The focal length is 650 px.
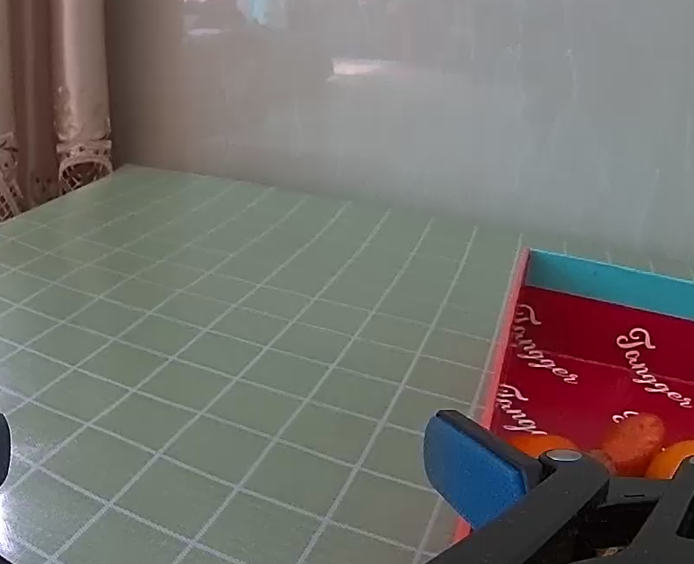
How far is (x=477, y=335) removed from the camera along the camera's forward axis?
0.373 m

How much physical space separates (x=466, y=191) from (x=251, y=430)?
1.217 feet

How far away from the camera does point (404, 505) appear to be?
9.54 inches

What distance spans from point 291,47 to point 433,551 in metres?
0.492

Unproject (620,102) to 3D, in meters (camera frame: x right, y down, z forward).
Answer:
(0.239, -0.146, 0.508)

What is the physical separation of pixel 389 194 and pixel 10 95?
0.391 m

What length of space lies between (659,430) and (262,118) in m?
0.488

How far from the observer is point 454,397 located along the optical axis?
31.4cm

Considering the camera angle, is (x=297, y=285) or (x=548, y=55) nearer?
(x=297, y=285)

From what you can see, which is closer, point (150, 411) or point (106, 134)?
point (150, 411)

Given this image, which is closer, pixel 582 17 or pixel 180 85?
pixel 582 17

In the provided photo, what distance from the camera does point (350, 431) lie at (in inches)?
11.12

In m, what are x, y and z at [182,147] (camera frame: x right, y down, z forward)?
(-0.172, -0.142, 0.665)

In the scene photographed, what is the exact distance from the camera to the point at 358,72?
57.8cm

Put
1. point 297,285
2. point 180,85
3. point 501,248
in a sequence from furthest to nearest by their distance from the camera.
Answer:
point 180,85 → point 501,248 → point 297,285

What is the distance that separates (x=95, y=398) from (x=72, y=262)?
16.1 cm

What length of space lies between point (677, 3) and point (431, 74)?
0.761 feet

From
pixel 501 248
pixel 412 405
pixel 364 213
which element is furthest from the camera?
pixel 364 213

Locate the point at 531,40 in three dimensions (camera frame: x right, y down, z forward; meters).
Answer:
(0.164, -0.200, 0.517)

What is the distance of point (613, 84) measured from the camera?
0.505 metres

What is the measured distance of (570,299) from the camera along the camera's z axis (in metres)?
0.343

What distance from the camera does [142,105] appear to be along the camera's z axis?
66.3 centimetres

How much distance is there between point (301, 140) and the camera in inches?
24.38
